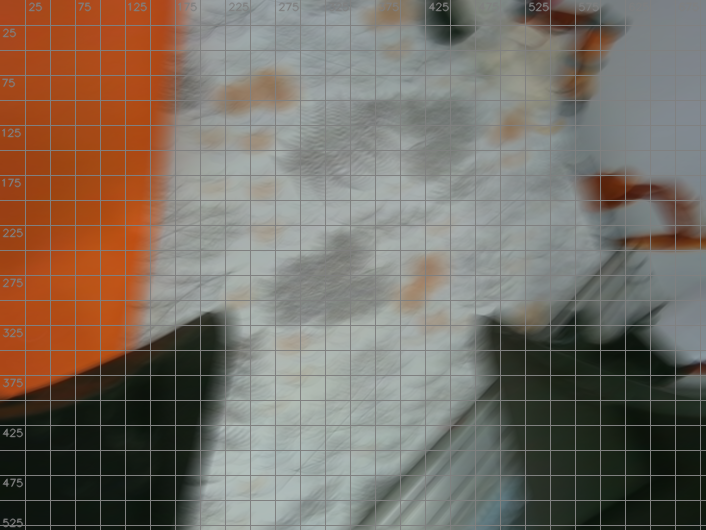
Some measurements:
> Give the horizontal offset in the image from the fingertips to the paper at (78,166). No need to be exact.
left: 16 cm
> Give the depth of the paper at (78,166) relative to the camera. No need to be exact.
approx. 25 cm
